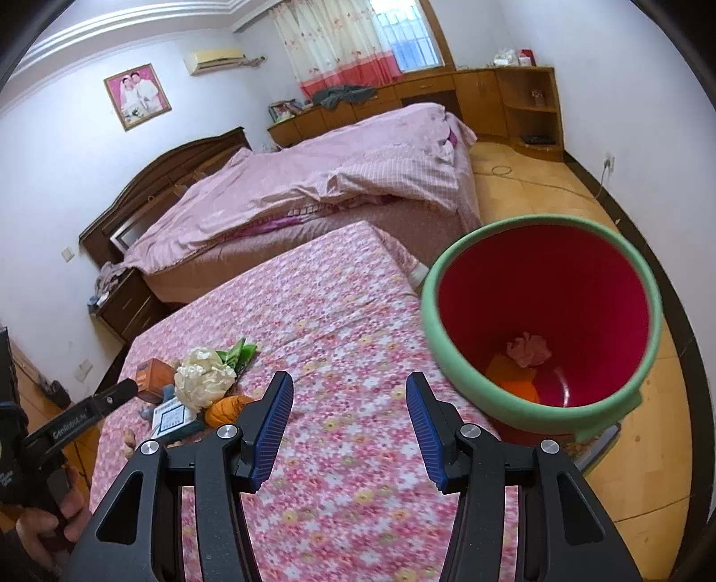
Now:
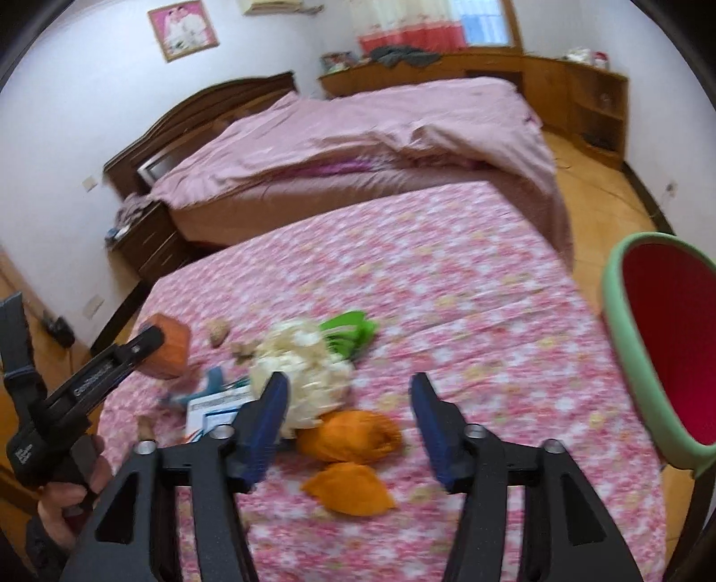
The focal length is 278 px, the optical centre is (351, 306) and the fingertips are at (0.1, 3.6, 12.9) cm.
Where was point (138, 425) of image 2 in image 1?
[124, 441]
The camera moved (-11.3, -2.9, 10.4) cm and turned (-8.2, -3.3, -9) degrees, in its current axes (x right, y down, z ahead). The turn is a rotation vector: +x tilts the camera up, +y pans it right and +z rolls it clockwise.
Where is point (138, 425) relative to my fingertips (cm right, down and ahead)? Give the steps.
In image 1: (124, 441)
Lens distortion: too large to triangulate
Estimated depth ≈ 20.1 cm
Right of the camera ≈ -21.9 cm
Down from the camera ≈ 12.1 cm
From the fingertips = (right, down, depth) − fingertips = (-21.9, 12.1, 20.1) − (0.1, 3.6, 12.9) = (-22.0, 8.5, 7.2) cm
Between the fingers? no
